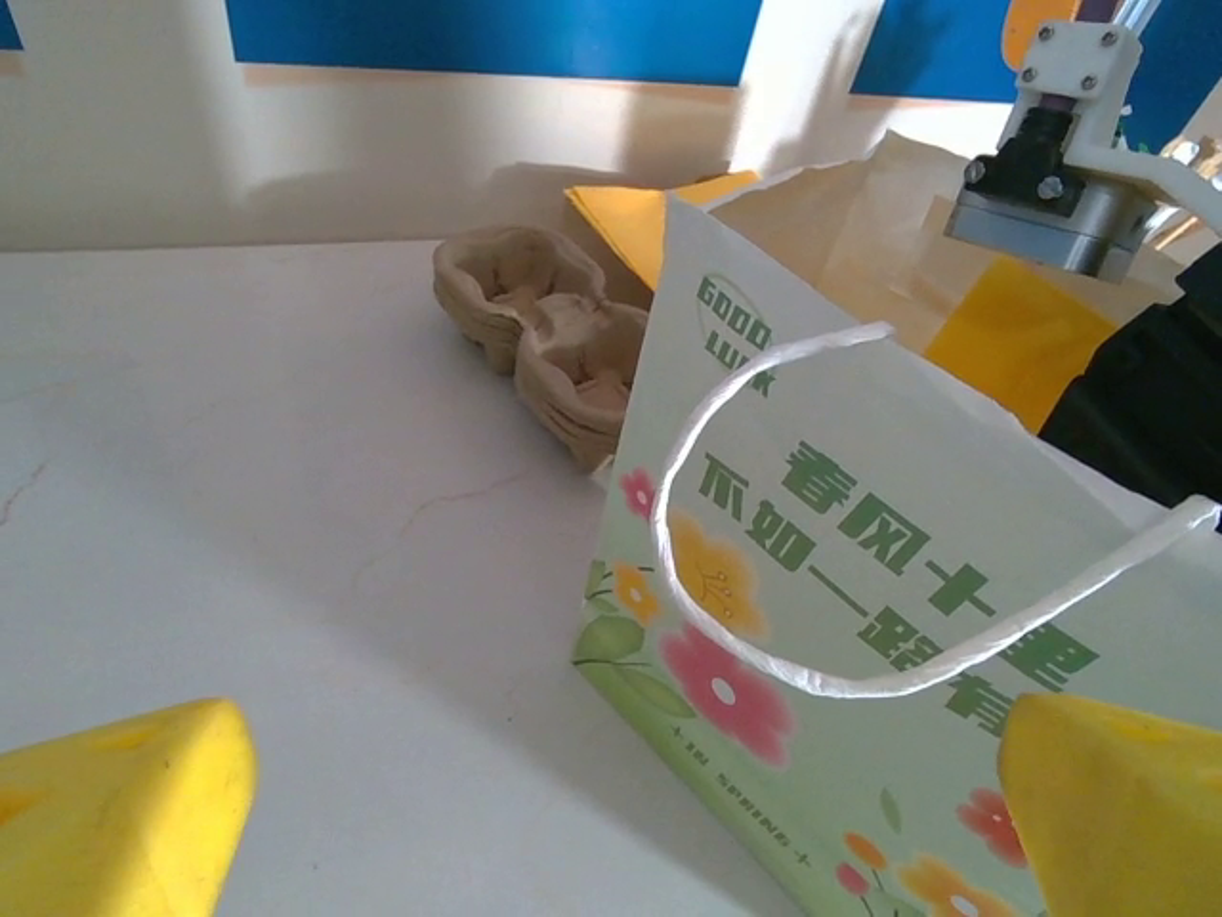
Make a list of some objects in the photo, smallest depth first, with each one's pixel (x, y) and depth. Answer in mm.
floral paper bag: [860, 512]; 199 mm
yellow envelope: [1018, 339]; 262 mm
cardboard cup holder: [537, 306]; 486 mm
yellow envelope: [629, 220]; 605 mm

